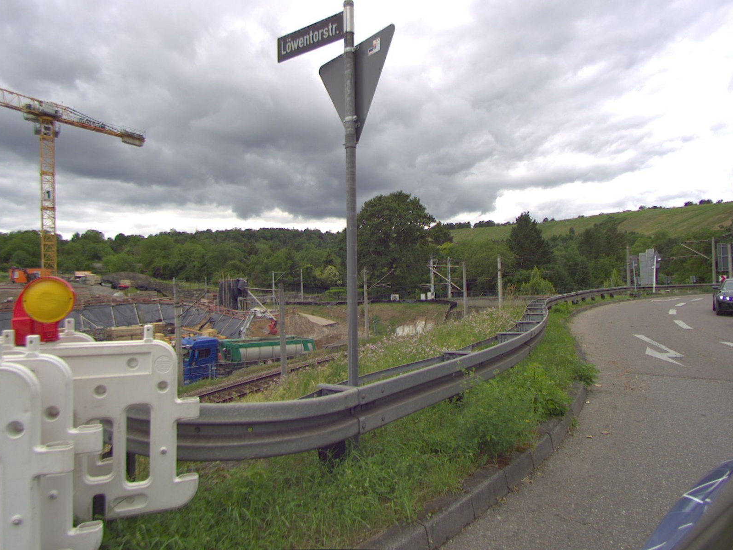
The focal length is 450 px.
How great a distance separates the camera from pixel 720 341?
1122cm

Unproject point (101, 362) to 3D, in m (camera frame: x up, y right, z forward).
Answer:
(-7.71, -24.41, 40.23)

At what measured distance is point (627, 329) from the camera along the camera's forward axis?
44.6 ft

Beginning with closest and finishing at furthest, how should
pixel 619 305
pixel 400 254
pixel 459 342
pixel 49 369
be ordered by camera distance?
pixel 459 342, pixel 619 305, pixel 49 369, pixel 400 254

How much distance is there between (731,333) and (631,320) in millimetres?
3756

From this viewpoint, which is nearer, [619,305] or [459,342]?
[459,342]

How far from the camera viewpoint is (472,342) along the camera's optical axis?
24.5 ft

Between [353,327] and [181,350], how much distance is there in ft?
133

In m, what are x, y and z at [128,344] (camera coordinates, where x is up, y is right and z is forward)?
(-6.95, -24.70, 45.40)

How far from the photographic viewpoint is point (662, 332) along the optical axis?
42.1 feet

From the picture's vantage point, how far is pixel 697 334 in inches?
487

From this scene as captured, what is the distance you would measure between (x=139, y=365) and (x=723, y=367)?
3993cm

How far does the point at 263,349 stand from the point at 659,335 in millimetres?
26677

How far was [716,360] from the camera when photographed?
8.60 metres

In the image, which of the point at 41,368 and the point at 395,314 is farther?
the point at 395,314

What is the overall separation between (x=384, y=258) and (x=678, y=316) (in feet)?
206

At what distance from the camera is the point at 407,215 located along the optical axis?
7757 cm

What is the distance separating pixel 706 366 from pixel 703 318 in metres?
10.9

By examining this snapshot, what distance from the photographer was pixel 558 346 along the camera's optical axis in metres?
8.33

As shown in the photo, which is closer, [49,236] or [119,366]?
[119,366]

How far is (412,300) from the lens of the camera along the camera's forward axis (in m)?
66.8

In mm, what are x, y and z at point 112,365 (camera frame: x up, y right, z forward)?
(-7591, -22094, 38088)

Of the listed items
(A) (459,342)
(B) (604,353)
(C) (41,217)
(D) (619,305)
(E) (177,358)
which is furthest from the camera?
(C) (41,217)
